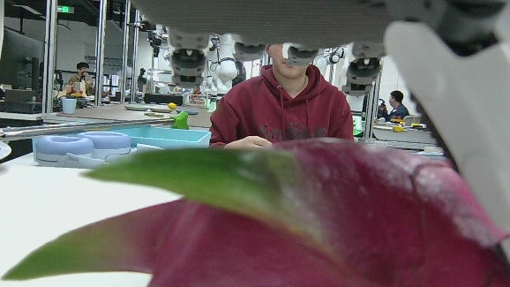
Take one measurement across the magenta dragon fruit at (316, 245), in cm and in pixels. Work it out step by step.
Real span ≈ 12.0 cm
Edge pixels: (43, 245), (496, 245)
Span in pixels = 496 - 43 = 453 px
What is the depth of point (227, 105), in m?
1.505
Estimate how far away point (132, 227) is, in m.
0.115
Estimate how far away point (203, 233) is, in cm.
10.0
